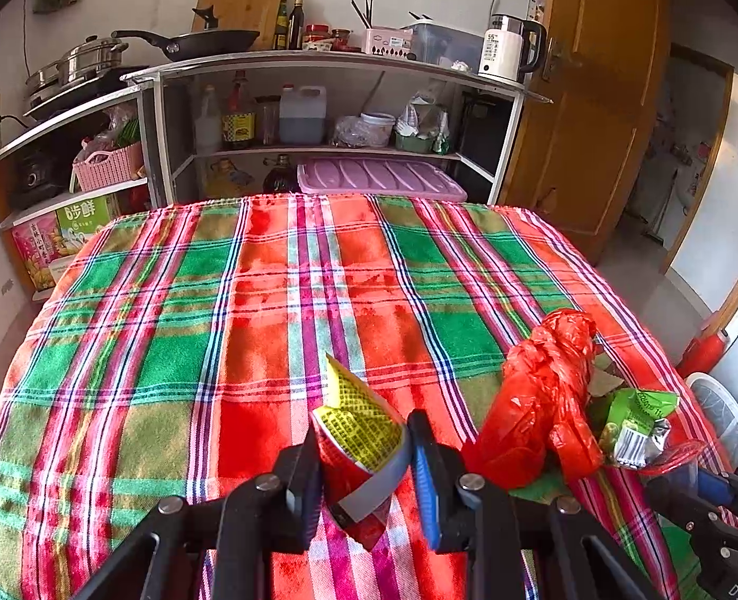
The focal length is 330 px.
The camera depth at the spot at x=284, y=436 is 0.139 m.
Along the camera's viewing axis, the spot at x=337, y=412 is 0.090 m out.
In this image, the depth of the spot at x=527, y=470 is roughly 0.110 m.
Compared with the spot at x=500, y=477, the spot at x=630, y=246 is farther from the lens by 1.830 m.
